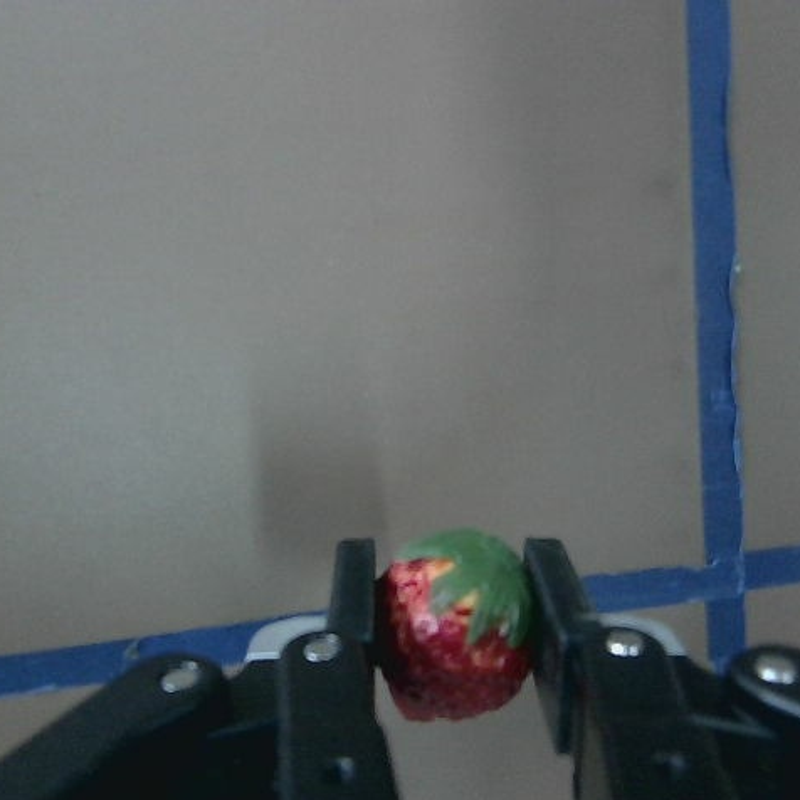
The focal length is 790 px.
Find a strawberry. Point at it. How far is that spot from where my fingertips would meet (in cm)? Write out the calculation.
Where the fingertips would meet: at (451, 591), depth ≈ 15.9 cm
Strawberry: at (454, 592), depth ≈ 13.5 cm
Ahead = object depth - fingertip depth = 13.5 - 15.9 = -2.4 cm
Right of the fingertips ≈ -0.1 cm
Down from the fingertips ≈ -0.6 cm
Total distance = √(ahead² + right² + down²) = √((-2.4)² + (-0.1)² + (-0.6)²) = 2.5 cm
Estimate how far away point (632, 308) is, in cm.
17.5
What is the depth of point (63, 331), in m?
0.164
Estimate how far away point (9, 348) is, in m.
0.163
